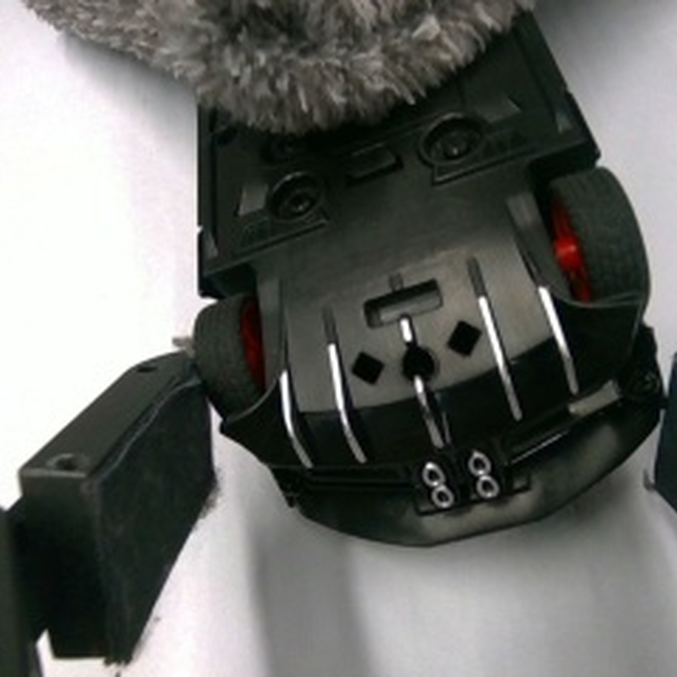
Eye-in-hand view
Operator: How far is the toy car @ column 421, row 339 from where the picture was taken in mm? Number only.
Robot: 74
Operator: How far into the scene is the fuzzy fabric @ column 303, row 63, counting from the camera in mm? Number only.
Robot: 86
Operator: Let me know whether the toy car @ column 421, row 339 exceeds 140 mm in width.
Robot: No
